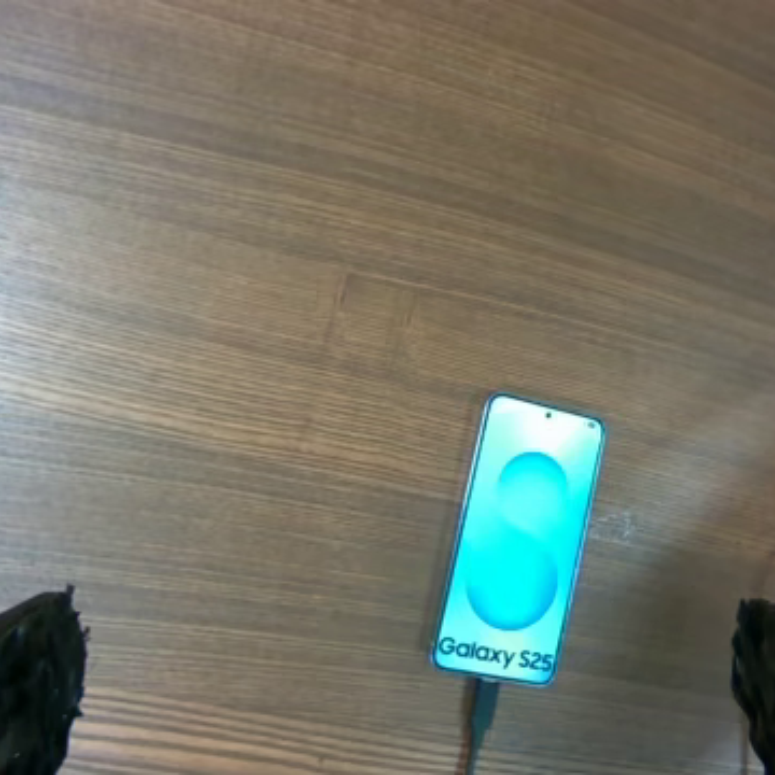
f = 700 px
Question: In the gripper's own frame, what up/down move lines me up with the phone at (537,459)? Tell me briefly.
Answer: The gripper should go 12.7 centimetres down.

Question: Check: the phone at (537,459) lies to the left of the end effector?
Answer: no

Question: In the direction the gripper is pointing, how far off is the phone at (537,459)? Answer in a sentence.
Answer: The forward offset of the phone at (537,459) from the gripper's fingertips along the tool axis is 25.0 centimetres.

